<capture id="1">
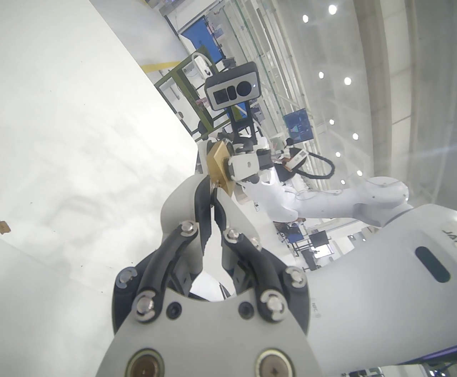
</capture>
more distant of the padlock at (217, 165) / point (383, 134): point (383, 134)
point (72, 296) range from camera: 0.16 meters
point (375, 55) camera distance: 2.91 meters
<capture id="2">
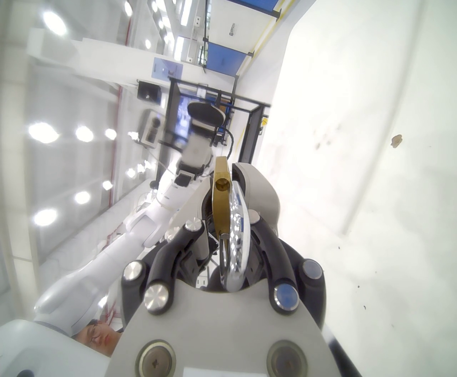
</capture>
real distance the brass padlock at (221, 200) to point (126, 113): 5.83 meters
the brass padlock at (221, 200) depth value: 0.10 meters
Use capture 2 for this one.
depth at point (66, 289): 0.38 meters
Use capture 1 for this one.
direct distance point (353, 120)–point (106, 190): 5.42 meters
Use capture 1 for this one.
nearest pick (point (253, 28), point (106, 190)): point (106, 190)
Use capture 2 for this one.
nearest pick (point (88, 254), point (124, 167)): point (88, 254)
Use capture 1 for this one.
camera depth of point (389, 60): 2.71 meters
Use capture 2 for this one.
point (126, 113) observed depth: 4.79 meters
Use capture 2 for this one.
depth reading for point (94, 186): 4.69 meters
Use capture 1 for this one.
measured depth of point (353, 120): 4.00 meters
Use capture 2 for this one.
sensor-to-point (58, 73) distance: 3.18 meters
